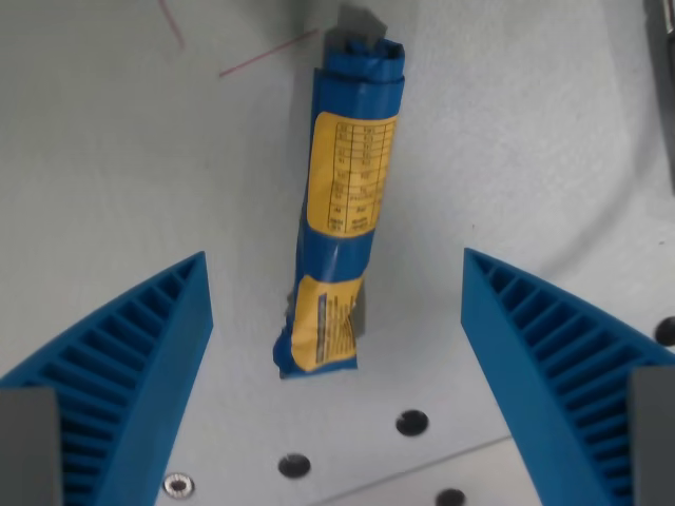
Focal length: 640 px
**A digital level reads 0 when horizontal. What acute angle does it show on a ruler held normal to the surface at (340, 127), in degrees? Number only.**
61

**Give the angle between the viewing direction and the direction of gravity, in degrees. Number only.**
25

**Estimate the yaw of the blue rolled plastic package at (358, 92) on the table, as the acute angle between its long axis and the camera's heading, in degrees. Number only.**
11

